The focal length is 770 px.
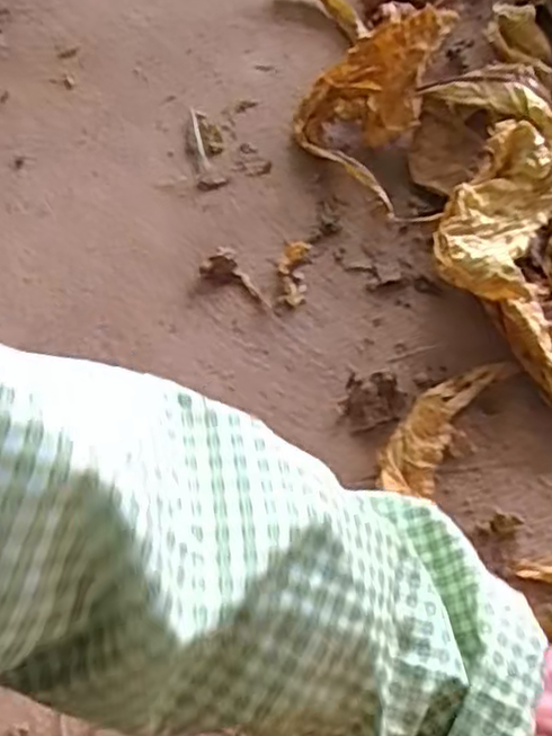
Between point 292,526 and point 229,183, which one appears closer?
point 292,526

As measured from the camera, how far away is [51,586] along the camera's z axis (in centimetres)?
20.3

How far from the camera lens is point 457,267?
53.0 centimetres

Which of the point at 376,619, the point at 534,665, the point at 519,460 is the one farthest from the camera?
the point at 519,460

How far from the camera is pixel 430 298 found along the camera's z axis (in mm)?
586

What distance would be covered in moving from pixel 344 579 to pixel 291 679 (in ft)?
0.116

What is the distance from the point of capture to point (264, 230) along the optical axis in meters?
0.635

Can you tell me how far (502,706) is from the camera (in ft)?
1.009

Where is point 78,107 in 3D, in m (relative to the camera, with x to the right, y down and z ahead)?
(-0.187, -0.248, 0.732)

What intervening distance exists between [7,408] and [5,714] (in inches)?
14.62

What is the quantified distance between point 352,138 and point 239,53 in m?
0.159

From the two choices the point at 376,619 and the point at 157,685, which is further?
the point at 376,619

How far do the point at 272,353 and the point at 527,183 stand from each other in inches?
9.32

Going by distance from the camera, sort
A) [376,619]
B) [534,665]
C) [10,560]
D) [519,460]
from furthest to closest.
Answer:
[519,460], [534,665], [376,619], [10,560]

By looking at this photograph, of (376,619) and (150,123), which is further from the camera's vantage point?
(150,123)

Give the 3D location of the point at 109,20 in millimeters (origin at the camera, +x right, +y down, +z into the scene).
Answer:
(-169, -354, 775)

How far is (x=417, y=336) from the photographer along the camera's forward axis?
575mm

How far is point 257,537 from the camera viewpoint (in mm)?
248

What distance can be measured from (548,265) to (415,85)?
189 mm

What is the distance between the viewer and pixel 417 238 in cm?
61.6

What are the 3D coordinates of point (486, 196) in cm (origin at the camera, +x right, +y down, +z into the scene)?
(16.0, -13.0, 57.1)

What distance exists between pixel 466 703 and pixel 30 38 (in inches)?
29.57

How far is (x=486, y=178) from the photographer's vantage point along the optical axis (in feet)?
1.884
